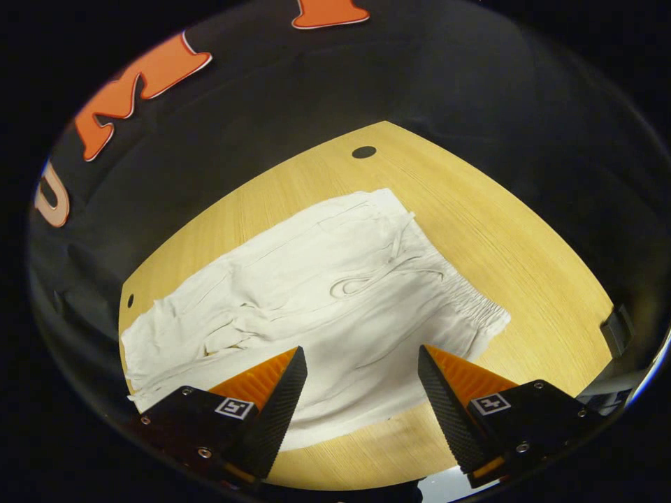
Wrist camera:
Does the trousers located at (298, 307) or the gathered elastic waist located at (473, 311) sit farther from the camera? Checking the trousers located at (298, 307) against the gathered elastic waist located at (473, 311), the farther from the camera turns out to be the trousers.
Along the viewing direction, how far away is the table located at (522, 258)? Seen from the camera, the table located at (522, 258) lies at a depth of 22 centimetres.
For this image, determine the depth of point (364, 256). Point (364, 256) sits 29 centimetres from the camera.
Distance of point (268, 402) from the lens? Relative to the camera, point (268, 402) sits at a depth of 8 centimetres.
